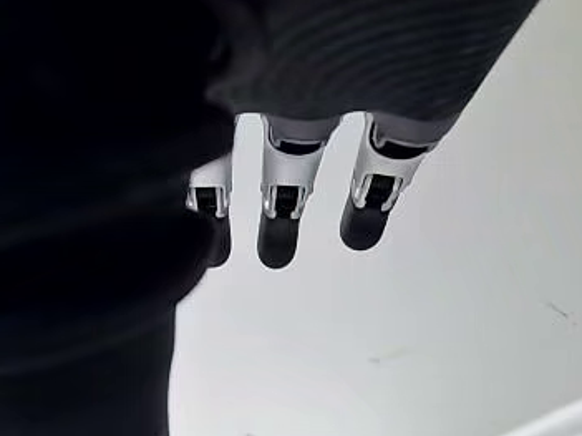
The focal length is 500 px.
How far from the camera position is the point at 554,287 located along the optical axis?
473mm

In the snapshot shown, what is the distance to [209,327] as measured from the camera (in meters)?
0.570

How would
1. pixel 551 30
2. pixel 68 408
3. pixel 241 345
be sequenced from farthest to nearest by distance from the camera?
pixel 241 345 → pixel 551 30 → pixel 68 408

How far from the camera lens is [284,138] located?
0.154m

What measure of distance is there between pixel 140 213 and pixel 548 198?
466 millimetres

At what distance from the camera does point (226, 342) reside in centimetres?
56.7

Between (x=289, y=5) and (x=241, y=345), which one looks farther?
(x=241, y=345)

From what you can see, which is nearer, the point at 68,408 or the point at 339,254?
the point at 68,408

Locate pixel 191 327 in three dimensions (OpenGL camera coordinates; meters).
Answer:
(-0.117, -0.129, -0.577)

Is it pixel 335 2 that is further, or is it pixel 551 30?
pixel 551 30

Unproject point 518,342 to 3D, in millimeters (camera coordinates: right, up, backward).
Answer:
(205, -116, -486)

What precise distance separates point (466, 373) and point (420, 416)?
0.066m

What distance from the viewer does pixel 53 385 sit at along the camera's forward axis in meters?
0.055

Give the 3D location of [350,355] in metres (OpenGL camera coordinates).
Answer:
(0.063, -0.145, -0.529)

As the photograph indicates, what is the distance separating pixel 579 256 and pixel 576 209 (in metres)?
0.039

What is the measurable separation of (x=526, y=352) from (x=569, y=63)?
24.1cm

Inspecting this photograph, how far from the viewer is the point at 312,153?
0.165 m

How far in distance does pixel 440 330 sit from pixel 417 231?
3.93 inches

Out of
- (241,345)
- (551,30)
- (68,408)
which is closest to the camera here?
(68,408)

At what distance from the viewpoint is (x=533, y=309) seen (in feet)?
1.573

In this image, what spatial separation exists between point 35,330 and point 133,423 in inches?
0.80

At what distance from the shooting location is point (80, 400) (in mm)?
57

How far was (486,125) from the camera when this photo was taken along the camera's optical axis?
0.470 m
